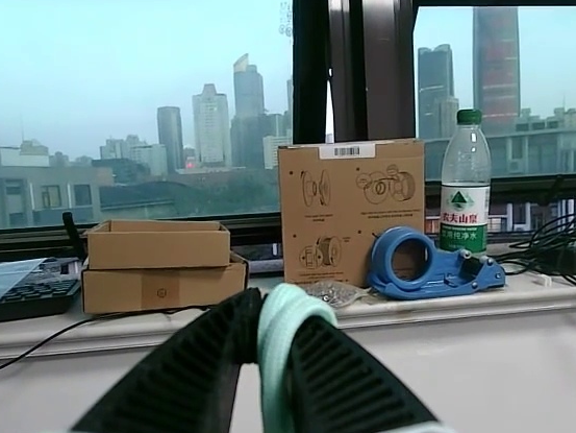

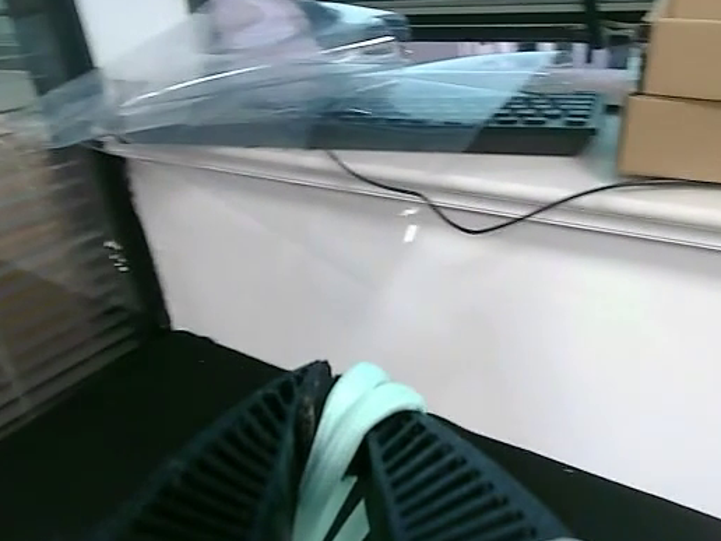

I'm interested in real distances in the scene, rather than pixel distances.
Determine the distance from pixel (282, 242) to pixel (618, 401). Approximately 13.1 inches
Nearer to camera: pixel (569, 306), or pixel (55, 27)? Pixel (569, 306)
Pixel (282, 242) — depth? Approximately 24.5 inches
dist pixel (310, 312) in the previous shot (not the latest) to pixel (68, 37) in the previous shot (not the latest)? Approximately 25.1 inches
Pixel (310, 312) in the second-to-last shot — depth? Approximately 4.7 inches
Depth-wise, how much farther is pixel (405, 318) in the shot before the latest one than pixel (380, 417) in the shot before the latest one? Approximately 12.3 inches
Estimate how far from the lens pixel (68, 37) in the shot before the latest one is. Approximately 24.5 inches
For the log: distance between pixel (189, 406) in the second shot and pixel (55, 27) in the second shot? Approximately 16.8 inches
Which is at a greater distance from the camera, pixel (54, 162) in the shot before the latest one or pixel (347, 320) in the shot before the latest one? Pixel (54, 162) in the shot before the latest one
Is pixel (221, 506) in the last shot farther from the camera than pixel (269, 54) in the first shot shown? No
